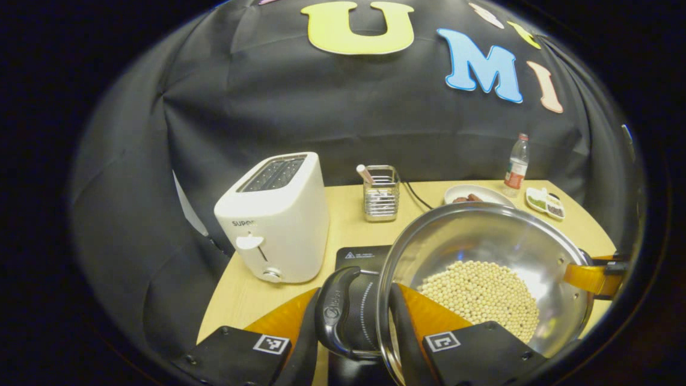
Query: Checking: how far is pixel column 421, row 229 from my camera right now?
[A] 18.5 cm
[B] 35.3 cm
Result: [A]
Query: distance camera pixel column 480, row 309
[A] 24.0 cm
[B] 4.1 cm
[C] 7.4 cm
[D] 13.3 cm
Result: [D]
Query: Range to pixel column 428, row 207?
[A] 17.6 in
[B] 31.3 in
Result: [A]
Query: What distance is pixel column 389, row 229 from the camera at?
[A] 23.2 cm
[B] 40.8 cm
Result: [B]
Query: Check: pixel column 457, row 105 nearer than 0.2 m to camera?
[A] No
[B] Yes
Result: [A]
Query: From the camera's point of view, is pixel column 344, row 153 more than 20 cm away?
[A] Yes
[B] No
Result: [A]
